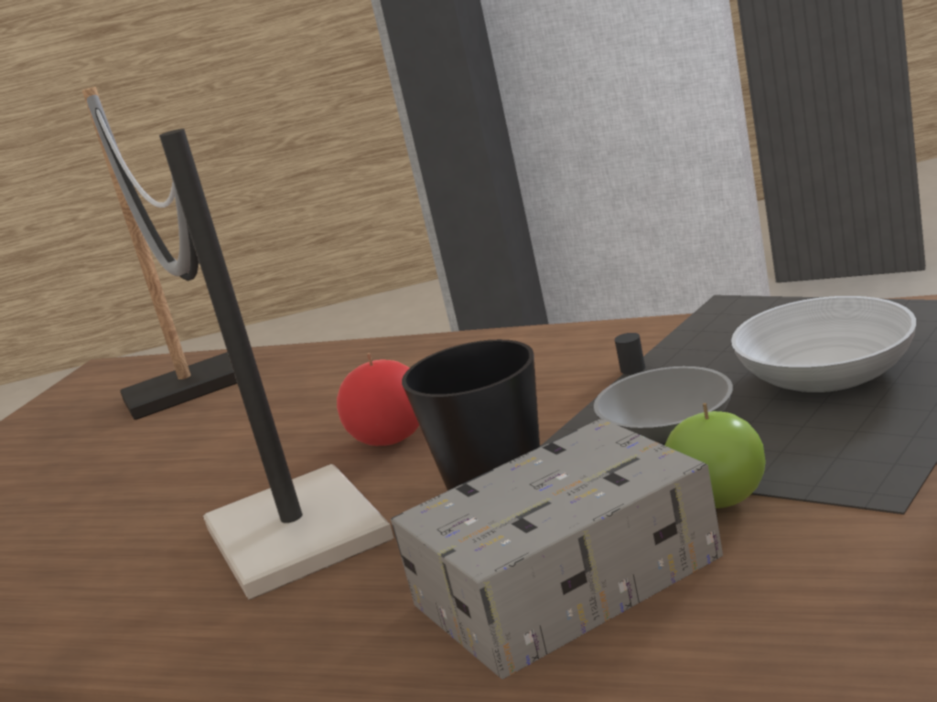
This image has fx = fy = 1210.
Prompt: Where along the depth axis is the cap at pixel (630, 353), counting from the camera? In mm, please. Answer in JSON.
Response: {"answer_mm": 968}

Prompt: In terms of distance to the camera, which is greater: the cup at pixel (479, 415) or the bowl at pixel (662, 399)? Answer in JSON.
Response: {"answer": "bowl"}

Prompt: Is the box at pixel (557, 542) further away from the camera than the spot at pixel (416, 431)? Answer in JSON.
Response: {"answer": false}

Prompt: From this vantage point, how far off is the spot at pixel (370, 162)? In mm, please. Answer in JSON.
Response: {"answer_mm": 4262}

